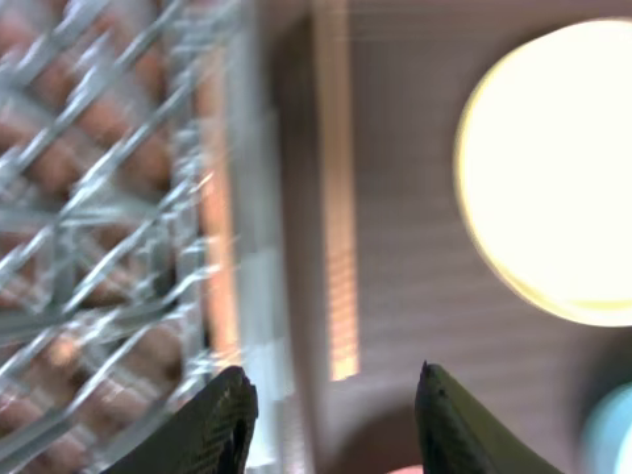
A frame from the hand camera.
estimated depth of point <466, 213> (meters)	0.261
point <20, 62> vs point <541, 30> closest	point <20, 62>
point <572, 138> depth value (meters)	0.269
